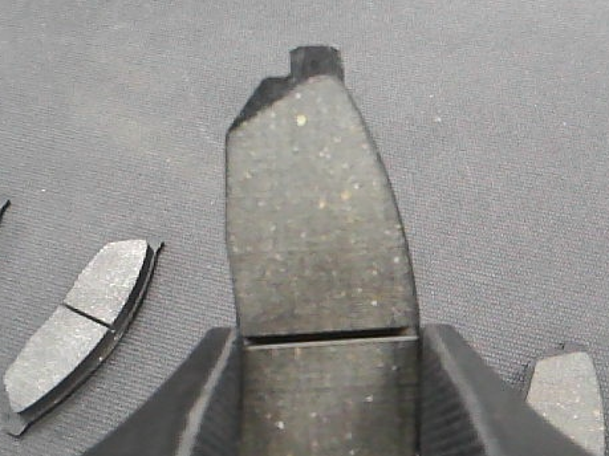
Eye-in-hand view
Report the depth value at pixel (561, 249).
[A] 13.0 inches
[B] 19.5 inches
A
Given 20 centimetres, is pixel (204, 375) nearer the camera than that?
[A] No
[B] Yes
B
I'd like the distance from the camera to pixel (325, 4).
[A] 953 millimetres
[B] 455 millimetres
B
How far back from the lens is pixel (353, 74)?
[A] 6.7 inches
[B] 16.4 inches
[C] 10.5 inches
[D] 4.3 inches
B
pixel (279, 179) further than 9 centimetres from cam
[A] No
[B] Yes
B
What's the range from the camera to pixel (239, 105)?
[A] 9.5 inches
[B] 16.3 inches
B
